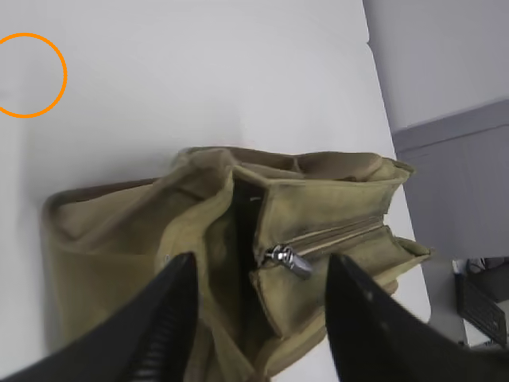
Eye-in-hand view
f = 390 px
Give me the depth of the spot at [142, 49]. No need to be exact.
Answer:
32 centimeters
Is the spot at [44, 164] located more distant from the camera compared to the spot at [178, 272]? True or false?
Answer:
true
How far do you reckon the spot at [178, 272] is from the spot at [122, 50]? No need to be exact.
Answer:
26 centimeters
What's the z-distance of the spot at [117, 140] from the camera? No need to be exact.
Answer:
30 centimeters
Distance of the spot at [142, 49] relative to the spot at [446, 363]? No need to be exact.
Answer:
32 centimeters
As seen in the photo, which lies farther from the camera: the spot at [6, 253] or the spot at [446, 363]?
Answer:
the spot at [6, 253]
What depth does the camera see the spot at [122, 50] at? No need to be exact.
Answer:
31 centimeters
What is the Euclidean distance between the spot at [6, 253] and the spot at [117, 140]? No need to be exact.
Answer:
11 centimeters
